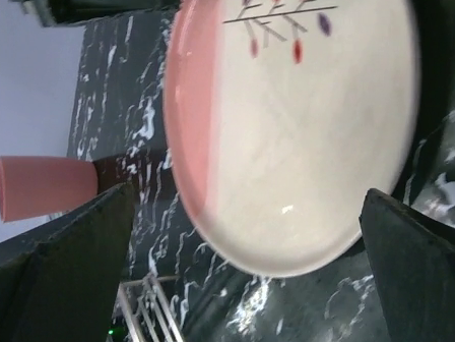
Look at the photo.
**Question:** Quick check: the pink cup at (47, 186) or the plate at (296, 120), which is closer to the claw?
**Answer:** the plate

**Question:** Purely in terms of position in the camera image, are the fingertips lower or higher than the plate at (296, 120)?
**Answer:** lower

